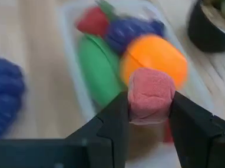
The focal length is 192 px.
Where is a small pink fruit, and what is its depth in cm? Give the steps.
Pixel: (150, 94)
Opposite edges: (151, 68), (151, 124)
Size in the image = 124 - 68 = 56 px
True size: about 2.8 cm
Depth = focal length * true size / size in the image = 192 * 2.8 / 56 = 9.6 cm
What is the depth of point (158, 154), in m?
0.199
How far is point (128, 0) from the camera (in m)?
0.312
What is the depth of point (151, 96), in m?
0.093
